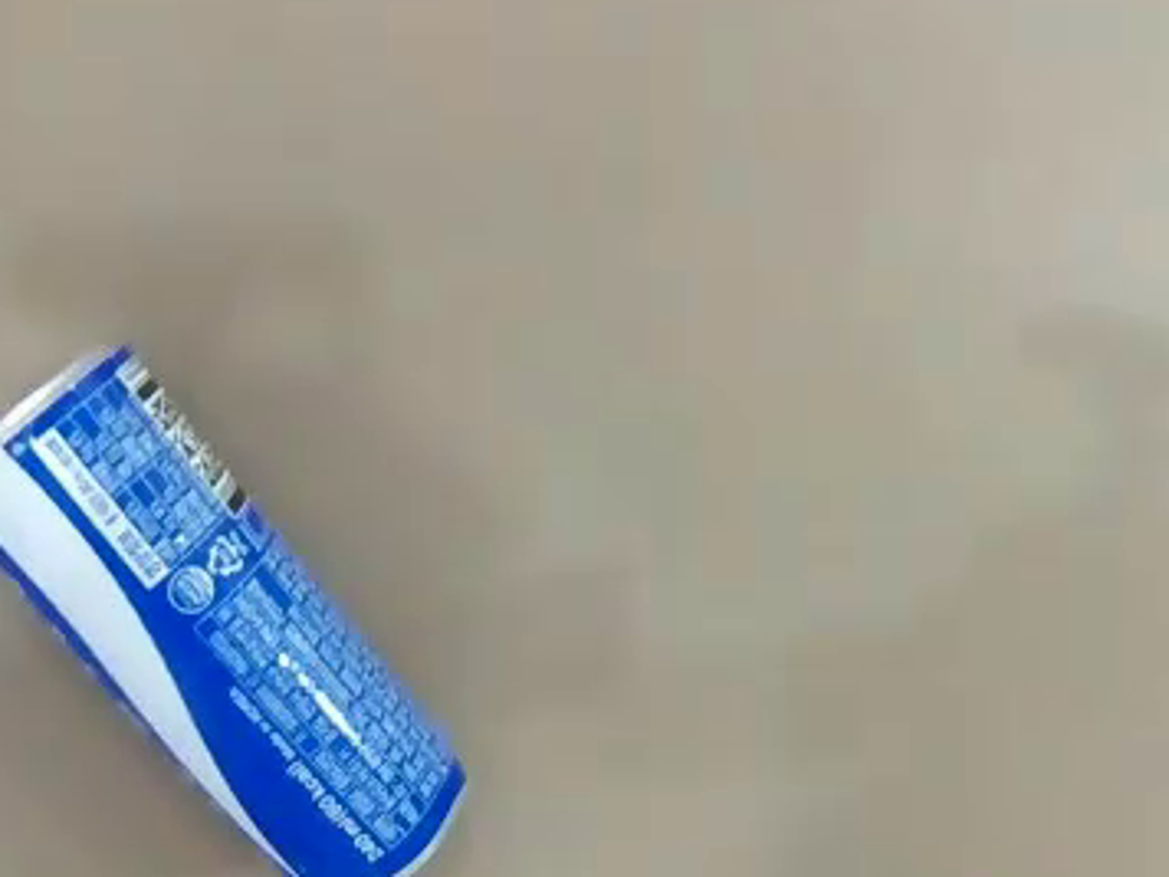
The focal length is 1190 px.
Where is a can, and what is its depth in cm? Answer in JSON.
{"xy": [90, 491], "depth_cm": 22.9}
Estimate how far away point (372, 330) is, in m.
0.288
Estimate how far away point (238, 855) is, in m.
0.298
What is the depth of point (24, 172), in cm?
24.6
